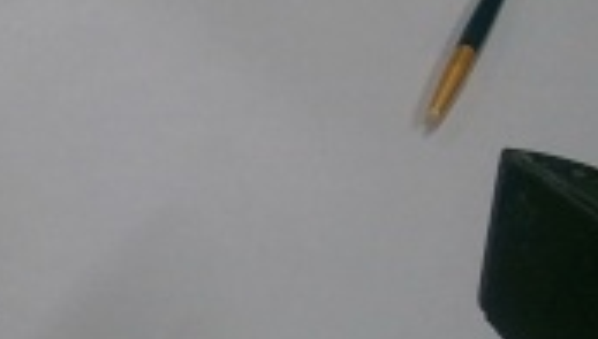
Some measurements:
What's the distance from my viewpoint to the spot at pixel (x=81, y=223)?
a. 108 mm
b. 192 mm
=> b
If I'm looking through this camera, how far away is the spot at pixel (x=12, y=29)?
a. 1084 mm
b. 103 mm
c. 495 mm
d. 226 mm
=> d
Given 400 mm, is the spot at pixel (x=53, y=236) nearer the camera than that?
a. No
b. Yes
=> b
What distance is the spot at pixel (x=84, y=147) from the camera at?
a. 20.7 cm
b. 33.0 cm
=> a
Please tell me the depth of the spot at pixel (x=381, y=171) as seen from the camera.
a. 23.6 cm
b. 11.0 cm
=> a
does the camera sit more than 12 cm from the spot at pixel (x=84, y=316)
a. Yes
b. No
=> a
